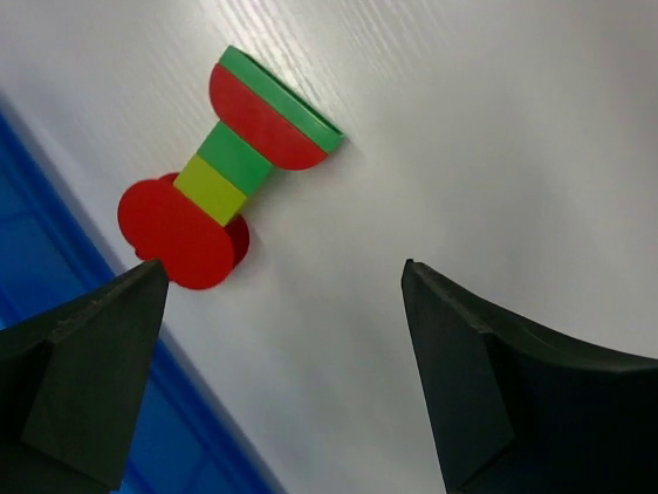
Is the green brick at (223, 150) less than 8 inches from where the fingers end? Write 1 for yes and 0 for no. 1
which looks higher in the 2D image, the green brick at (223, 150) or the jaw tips The green brick at (223, 150) is higher in the 2D image.
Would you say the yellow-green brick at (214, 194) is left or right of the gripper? Going by the photo, left.
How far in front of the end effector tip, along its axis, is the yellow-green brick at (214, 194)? Roughly 6.3 centimeters ahead of the tips.
